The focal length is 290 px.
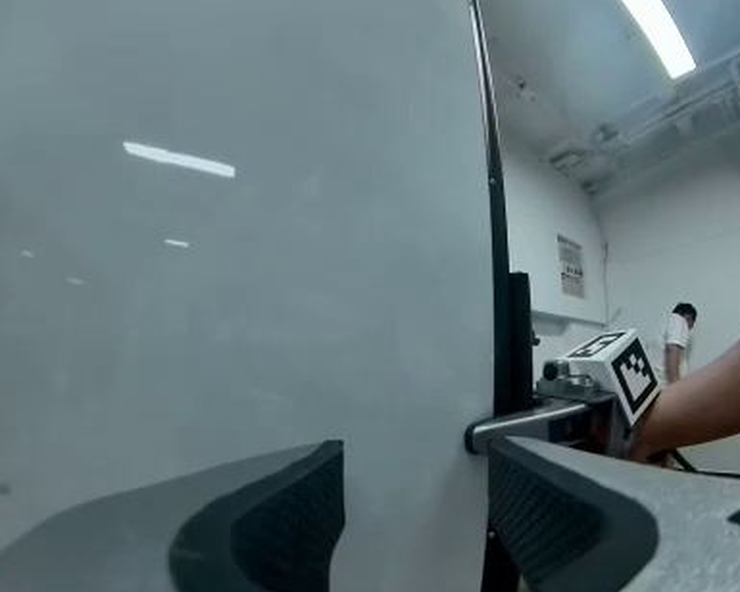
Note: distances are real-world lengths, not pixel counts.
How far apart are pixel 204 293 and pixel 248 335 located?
3.7cm

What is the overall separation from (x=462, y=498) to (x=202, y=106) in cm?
35.3

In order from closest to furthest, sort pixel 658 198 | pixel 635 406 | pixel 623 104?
1. pixel 635 406
2. pixel 623 104
3. pixel 658 198

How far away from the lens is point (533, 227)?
7.136 feet

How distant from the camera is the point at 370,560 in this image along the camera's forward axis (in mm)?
166

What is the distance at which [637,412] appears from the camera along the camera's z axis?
0.545 feet

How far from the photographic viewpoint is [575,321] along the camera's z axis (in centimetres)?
231.1

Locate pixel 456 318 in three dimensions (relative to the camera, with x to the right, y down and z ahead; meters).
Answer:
(0.067, 0.017, 0.219)

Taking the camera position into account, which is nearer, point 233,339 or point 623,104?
point 233,339

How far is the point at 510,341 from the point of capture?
0.231m

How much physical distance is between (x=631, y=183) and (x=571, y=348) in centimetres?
205.9

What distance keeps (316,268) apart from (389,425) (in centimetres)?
11.8

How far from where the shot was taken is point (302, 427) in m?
0.172

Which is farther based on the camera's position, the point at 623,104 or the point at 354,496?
the point at 623,104

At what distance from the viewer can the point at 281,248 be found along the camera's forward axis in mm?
185

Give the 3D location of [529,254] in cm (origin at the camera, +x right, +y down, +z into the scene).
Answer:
(127.2, -34.4, 209.8)

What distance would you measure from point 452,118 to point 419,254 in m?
0.156

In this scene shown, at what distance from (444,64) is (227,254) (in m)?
0.297

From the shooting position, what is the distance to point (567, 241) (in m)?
2.378

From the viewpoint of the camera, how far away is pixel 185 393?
15.5cm

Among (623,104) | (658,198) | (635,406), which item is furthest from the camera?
(658,198)

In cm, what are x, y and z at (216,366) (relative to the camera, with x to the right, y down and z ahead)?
(-9.1, 4.0, 16.3)

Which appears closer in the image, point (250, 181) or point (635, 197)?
point (250, 181)
